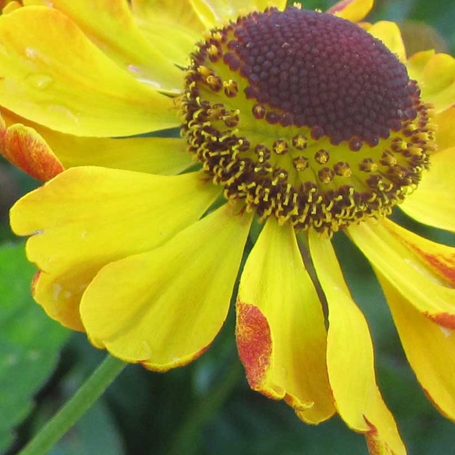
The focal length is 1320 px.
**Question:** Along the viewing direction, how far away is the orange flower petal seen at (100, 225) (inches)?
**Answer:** 4.1 in

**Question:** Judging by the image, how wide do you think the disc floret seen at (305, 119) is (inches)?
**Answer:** 0.8 in

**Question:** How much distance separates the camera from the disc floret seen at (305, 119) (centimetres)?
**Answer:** 11.0 cm

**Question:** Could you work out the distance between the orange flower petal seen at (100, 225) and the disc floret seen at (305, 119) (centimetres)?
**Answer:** 2.0 cm

